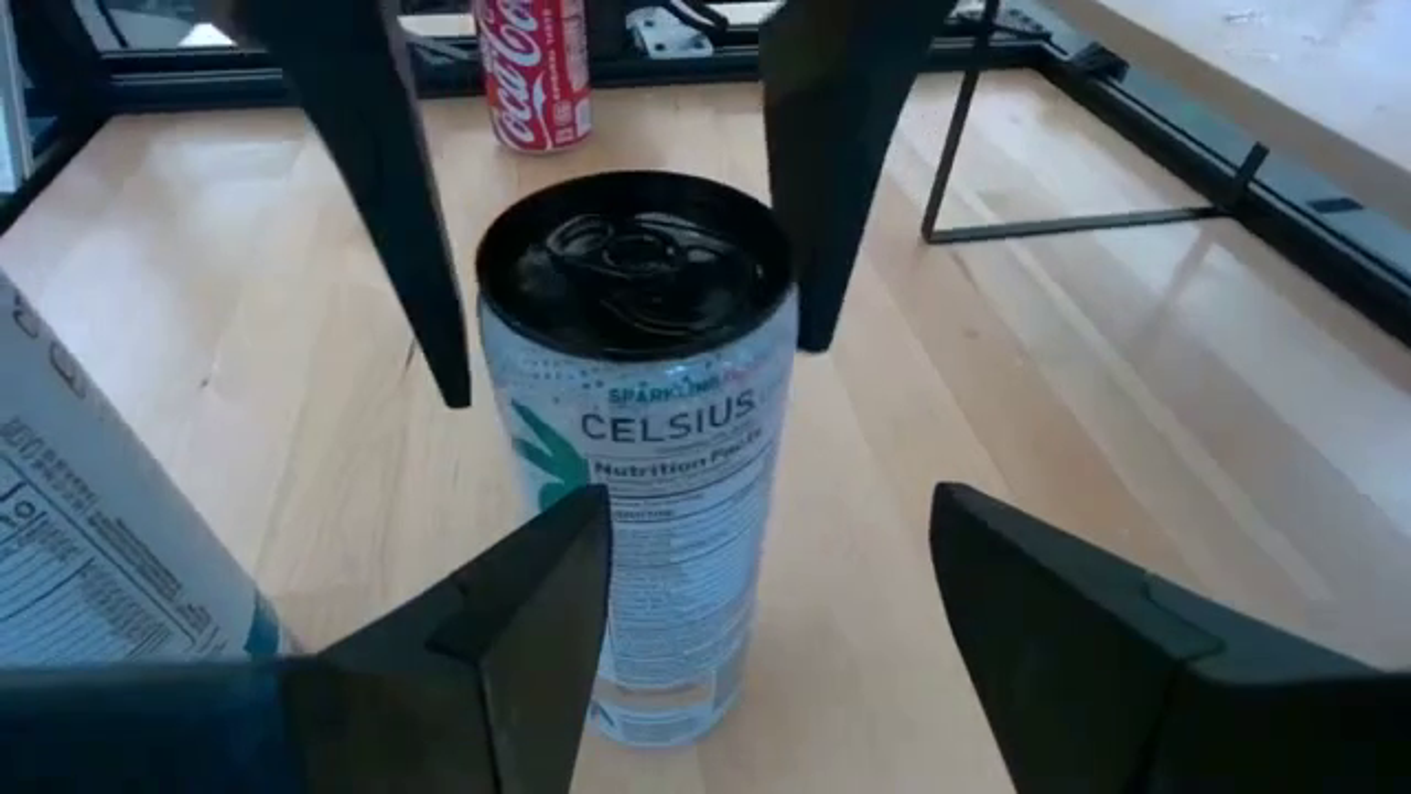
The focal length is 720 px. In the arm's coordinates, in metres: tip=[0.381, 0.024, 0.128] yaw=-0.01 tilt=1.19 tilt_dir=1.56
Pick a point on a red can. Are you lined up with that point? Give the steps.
Red can: at (532, 31)
Going straight down, the gripper lands: below the image
Gap right in the image: about -0.116 m
Gap up in the image: about 0.387 m
Image right, in the arm's axes = (cos(yaw), sin(yaw)) = (cos(-0.01), sin(-0.01)) = (1.000, -0.010)
Image up, in the arm's axes = (-sin(yaw), cos(yaw)) = (0.010, 1.000)
Move = gap right * image right + gap up * image up = -0.116 * (1.000, -0.010) + 0.387 * (0.010, 1.000) = (-0.112, 0.388) m
Target = tip + move = (0.381, 0.024) + (-0.112, 0.388) = (0.269, 0.412) m
Distance to move = sqrt((-0.112)^2 + 0.388^2) = 0.404 m
Lined up (within 0.02 m)? 0.404 >= 0.02, so no
